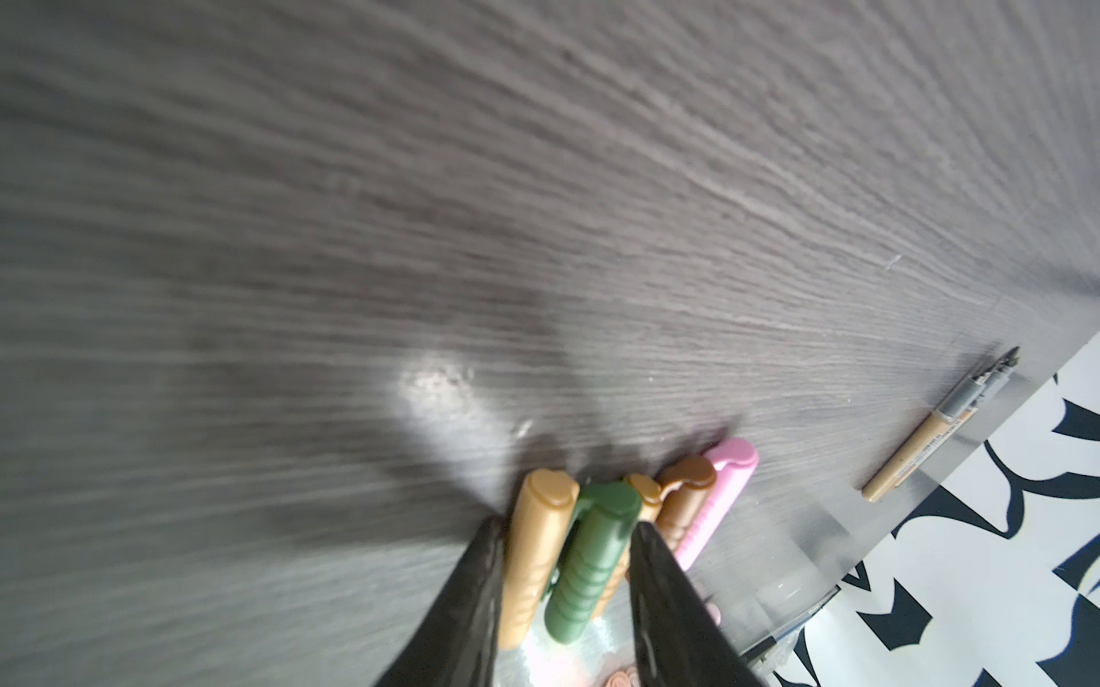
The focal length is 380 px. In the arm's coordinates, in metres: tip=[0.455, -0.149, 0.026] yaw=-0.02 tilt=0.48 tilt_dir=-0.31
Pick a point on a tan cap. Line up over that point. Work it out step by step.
Tan cap: at (539, 547)
Going straight down, the gripper lands at: (560, 549)
Offset right in the image: about -0.005 m
Offset up in the image: about 0.004 m
Image right, in the arm's axes = (cos(yaw), sin(yaw)) = (cos(-0.02), sin(-0.02)) = (1.000, -0.020)
Image up, in the arm's axes = (-sin(yaw), cos(yaw)) = (0.020, 1.000)
Move = offset right * image right + offset up * image up = -0.005 * (1.000, -0.020) + 0.004 * (0.020, 1.000) = (-0.005, 0.004) m
Goal = tip + move = (0.455, -0.149) + (-0.005, 0.004) = (0.450, -0.145) m
Length of the move = sqrt((-0.005)^2 + 0.004^2) = 0.006 m
Lined up to begin with (within 0.02 m)? 0.006 < 0.02, so yes
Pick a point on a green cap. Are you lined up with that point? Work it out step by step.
Green cap: at (594, 559)
Going straight down, the gripper lands at: (560, 549)
Offset right in the image: about 0.009 m
Offset up in the image: about -0.009 m
Image right, in the arm's axes = (cos(yaw), sin(yaw)) = (cos(-0.02), sin(-0.02)) = (1.000, -0.020)
Image up, in the arm's axes = (-sin(yaw), cos(yaw)) = (0.020, 1.000)
Move = offset right * image right + offset up * image up = 0.009 * (1.000, -0.020) + (-0.009) * (0.020, 1.000) = (0.009, -0.009) m
Goal = tip + move = (0.455, -0.149) + (0.009, -0.009) = (0.464, -0.158) m
Length of the move = sqrt(0.009^2 + (-0.009)^2) = 0.013 m
Lined up (within 0.02 m)? 0.013 < 0.02, so yes
